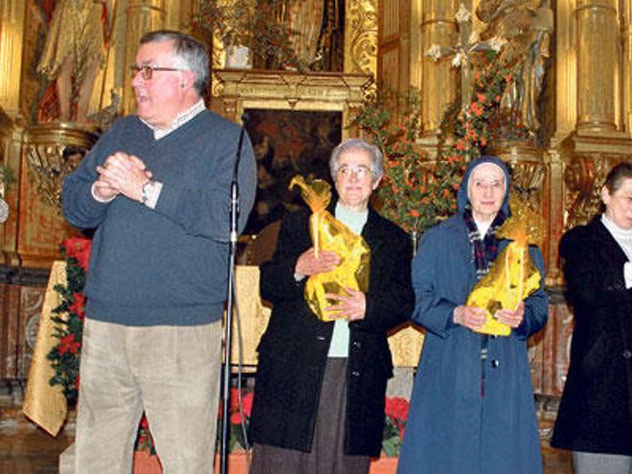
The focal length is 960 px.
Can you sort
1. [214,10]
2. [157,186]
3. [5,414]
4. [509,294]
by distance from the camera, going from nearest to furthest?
[157,186]
[509,294]
[5,414]
[214,10]

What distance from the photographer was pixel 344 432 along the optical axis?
3410 millimetres

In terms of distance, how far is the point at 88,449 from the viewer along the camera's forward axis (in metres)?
2.85

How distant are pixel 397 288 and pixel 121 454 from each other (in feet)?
3.94

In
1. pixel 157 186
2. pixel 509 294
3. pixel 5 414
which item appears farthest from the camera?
pixel 5 414

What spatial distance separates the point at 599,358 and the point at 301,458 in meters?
1.19

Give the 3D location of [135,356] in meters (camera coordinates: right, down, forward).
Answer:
(-0.53, 0.35, 2.82)

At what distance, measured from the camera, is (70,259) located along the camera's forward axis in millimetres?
5008

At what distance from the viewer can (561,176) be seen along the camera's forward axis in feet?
26.6

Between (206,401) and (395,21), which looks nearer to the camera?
(206,401)

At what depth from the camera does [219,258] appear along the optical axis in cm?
293

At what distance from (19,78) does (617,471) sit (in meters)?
6.28

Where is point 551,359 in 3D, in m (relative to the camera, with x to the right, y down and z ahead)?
(1.89, 0.98, 7.72)

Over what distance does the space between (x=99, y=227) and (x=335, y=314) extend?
2.87ft

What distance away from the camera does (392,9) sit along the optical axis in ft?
31.9

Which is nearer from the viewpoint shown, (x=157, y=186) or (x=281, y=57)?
(x=157, y=186)

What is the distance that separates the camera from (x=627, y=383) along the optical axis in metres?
3.60

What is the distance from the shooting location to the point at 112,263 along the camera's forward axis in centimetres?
286

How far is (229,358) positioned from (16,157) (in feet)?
19.7

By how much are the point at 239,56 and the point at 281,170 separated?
1259 millimetres

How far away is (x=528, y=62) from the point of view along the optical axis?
8.46 meters

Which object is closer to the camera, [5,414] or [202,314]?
[202,314]

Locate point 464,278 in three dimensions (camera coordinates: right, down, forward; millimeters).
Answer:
(552, 153, 3571)
